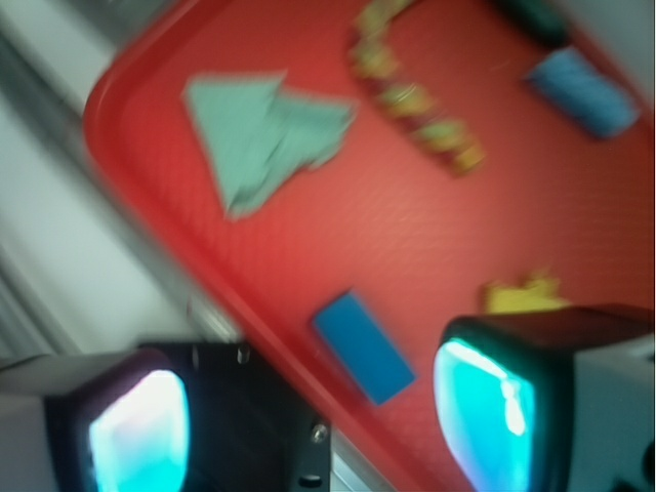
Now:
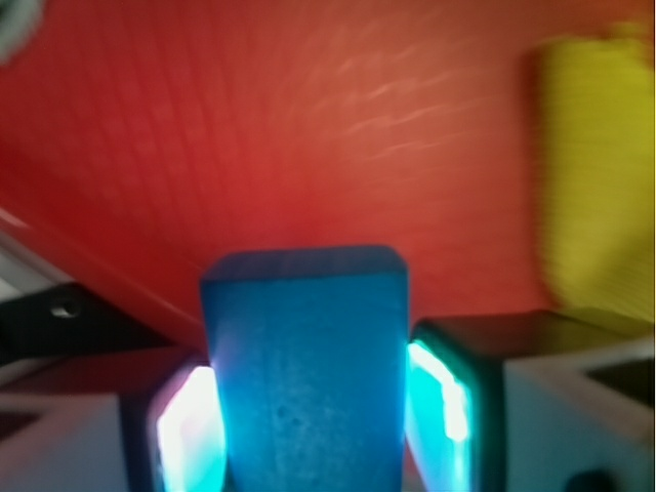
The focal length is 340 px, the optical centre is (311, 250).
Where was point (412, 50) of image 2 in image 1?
[452, 269]
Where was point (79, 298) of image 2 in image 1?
[247, 357]
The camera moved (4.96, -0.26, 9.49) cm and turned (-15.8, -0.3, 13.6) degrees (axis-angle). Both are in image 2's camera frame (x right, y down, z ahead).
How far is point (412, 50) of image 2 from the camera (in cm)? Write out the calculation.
Match in image 1: (452, 269)
Lens distortion: too large to triangulate
Estimated depth: about 10.2 cm
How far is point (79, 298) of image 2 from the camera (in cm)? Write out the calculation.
Match in image 1: (247, 357)
Lens distortion: too large to triangulate
Estimated depth: about 10.7 cm
